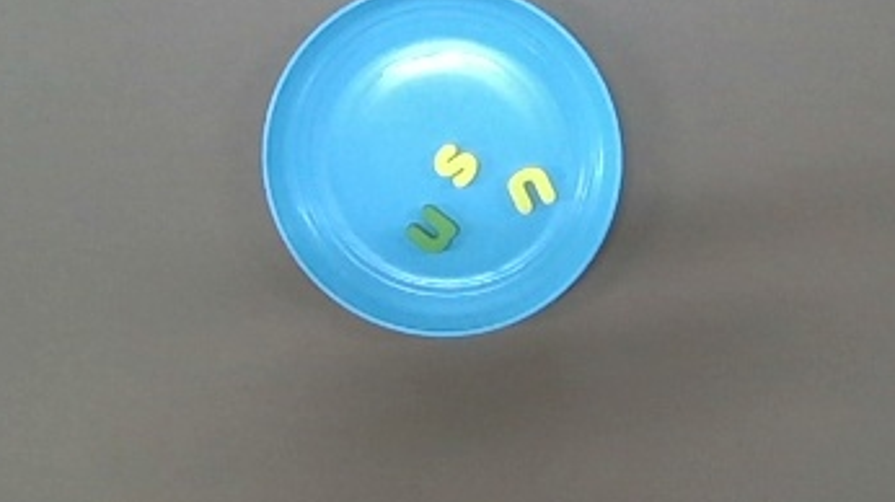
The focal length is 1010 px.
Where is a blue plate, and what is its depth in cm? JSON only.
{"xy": [443, 166], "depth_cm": 56.7}
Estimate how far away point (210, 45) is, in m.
0.573
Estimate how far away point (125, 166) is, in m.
0.584
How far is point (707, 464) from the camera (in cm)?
59.4
